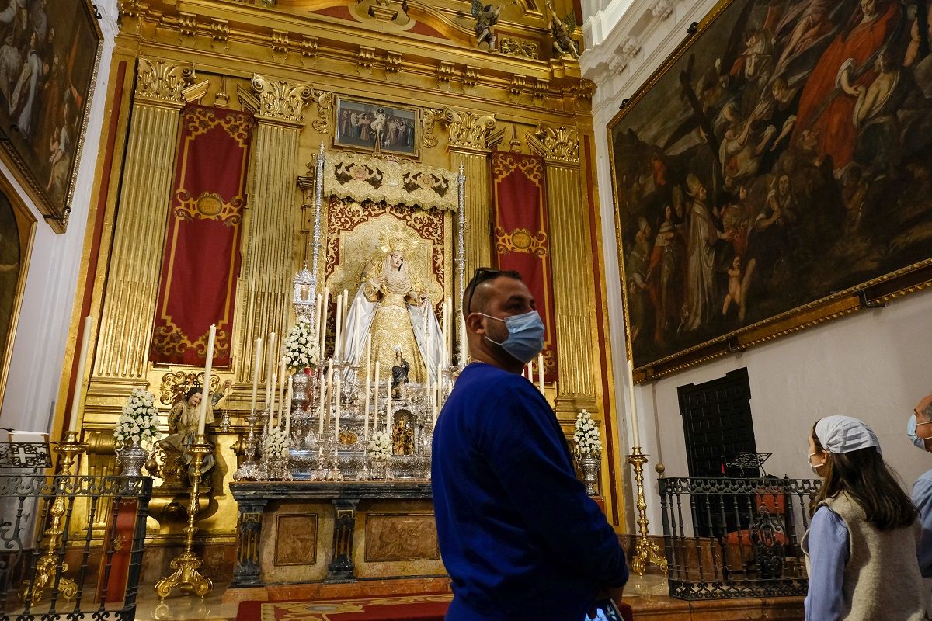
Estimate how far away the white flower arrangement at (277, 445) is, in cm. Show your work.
Edges: (275, 428), (275, 458)
Physical size ~ 27.1 cm
Apparent size = 458 - 428 = 30 px
Focal length ~ 640 px
Depth = focal length * physical size / apparent size = 640 * 27.1 / 30 = 578.1 cm
